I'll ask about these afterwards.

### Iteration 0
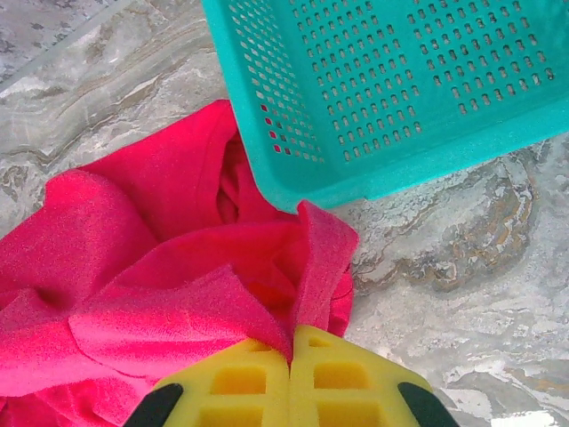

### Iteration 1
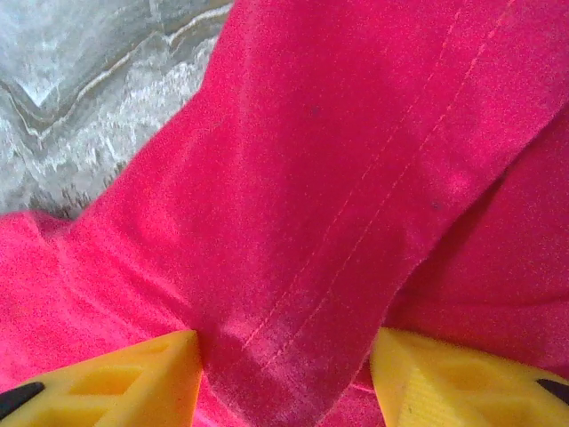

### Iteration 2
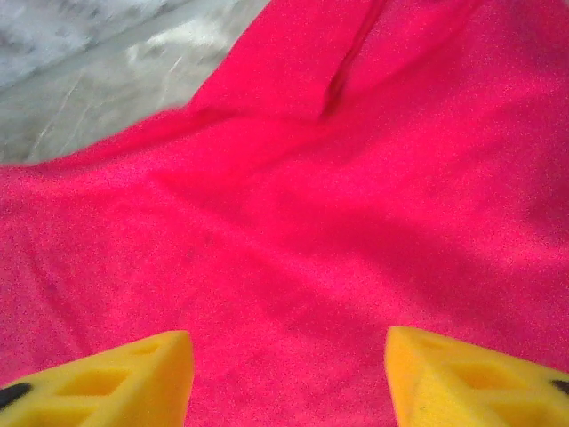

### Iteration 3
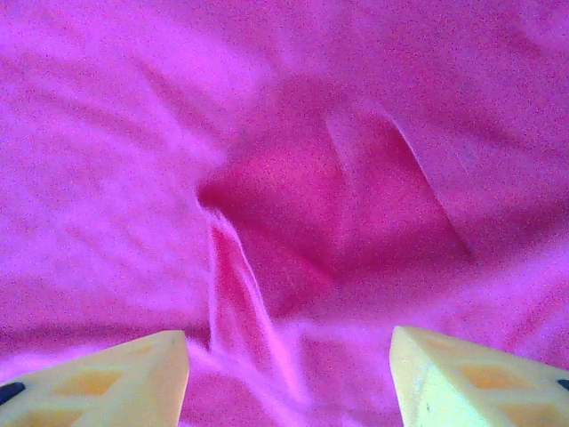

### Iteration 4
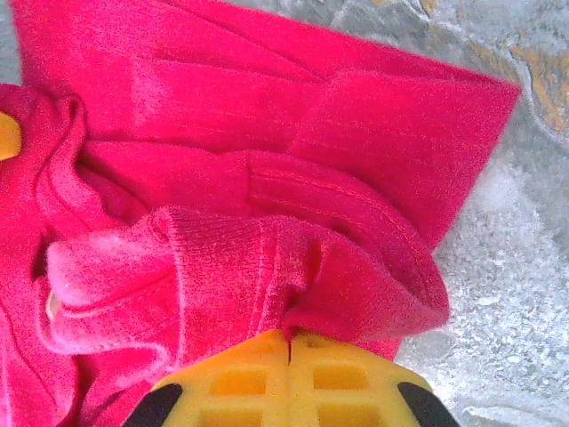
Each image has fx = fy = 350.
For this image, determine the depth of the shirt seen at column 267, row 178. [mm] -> Around 118 millimeters
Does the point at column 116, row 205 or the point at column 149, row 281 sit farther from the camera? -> The point at column 116, row 205
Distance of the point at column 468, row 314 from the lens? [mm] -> Around 112 millimeters
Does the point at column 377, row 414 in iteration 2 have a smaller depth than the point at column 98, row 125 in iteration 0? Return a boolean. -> True
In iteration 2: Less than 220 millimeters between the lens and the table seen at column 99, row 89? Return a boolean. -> False
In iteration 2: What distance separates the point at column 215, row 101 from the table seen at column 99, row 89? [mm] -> Around 168 millimeters
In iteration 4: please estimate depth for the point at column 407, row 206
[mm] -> Around 110 millimeters
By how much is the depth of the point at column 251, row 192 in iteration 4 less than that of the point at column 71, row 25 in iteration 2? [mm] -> 213 millimeters
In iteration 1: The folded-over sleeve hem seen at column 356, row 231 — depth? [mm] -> Around 80 millimeters
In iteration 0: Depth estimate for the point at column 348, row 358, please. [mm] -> Around 73 millimeters
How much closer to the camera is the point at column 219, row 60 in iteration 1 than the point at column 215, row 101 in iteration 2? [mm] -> 147 millimeters
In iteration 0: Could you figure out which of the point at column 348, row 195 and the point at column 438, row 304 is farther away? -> The point at column 438, row 304
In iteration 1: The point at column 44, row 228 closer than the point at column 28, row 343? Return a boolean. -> True
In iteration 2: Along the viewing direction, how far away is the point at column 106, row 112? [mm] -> Around 327 millimeters
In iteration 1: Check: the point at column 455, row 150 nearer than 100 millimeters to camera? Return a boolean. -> True
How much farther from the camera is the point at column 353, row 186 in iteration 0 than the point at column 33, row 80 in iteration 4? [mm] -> 50 millimeters
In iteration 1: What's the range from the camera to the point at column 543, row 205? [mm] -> Around 69 millimeters
